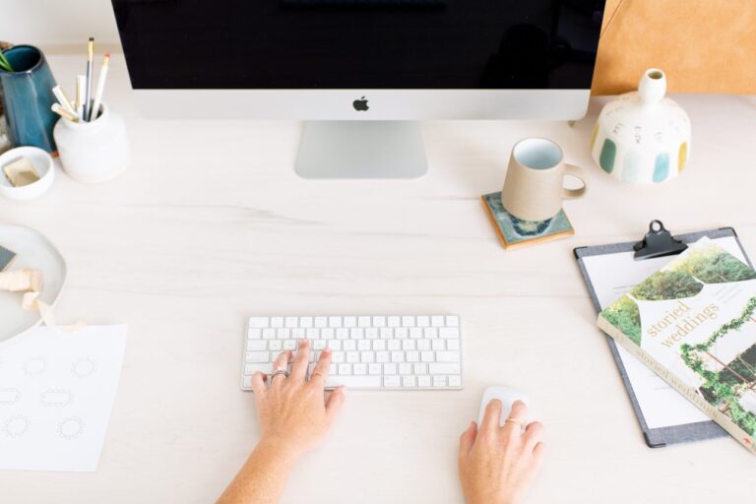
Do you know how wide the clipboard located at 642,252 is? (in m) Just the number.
0.21

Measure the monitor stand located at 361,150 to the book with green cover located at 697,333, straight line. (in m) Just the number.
0.54

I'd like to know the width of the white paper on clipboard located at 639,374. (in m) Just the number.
0.22

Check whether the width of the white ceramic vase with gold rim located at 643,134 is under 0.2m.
yes

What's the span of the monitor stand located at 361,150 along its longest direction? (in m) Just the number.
0.18

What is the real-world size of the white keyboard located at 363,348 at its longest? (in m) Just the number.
0.27

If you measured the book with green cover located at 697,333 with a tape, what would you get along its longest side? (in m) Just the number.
0.26

